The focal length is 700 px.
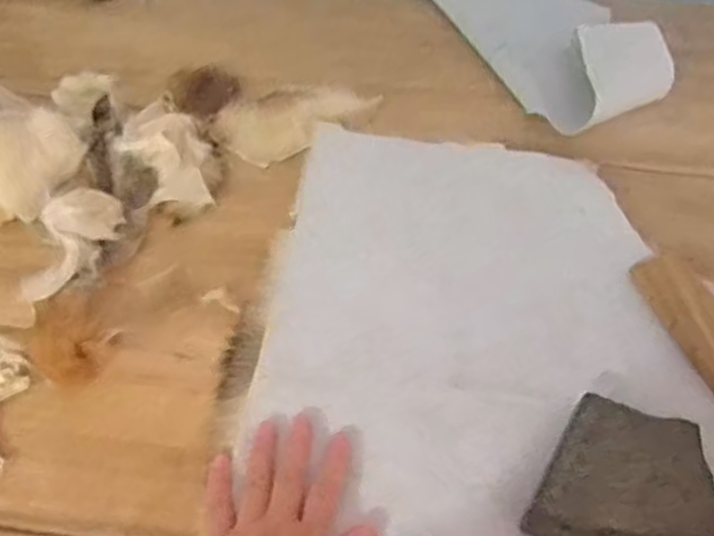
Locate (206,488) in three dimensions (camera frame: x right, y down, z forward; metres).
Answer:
(-0.106, 0.155, 0.472)

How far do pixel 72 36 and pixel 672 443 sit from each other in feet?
2.289

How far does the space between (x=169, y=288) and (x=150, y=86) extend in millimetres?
262

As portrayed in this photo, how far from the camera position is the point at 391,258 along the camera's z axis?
60.1cm

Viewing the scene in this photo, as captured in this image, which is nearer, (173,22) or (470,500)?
(470,500)

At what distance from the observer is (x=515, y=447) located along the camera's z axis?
50.1 centimetres

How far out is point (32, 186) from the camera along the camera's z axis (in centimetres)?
60.1

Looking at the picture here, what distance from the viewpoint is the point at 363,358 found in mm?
539

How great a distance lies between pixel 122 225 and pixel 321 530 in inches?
12.47

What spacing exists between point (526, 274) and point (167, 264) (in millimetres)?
303

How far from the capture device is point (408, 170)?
669 millimetres

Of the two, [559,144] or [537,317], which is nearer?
[537,317]

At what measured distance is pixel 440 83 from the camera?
2.436 ft

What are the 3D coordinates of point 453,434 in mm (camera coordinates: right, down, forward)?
(71, 124, 508)

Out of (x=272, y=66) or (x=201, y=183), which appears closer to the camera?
(x=201, y=183)

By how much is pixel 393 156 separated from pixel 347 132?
5.1 centimetres

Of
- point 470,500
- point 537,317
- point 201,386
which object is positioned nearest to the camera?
point 470,500

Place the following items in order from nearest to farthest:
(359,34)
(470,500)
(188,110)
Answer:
(470,500), (188,110), (359,34)

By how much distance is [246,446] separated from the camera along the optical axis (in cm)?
49.1

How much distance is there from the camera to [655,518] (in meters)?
0.457

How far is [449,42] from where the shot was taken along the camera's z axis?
30.86 inches

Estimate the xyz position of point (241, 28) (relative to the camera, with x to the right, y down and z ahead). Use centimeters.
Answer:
(-12.7, -25.7, 79.3)

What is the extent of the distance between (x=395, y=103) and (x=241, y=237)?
0.221 m
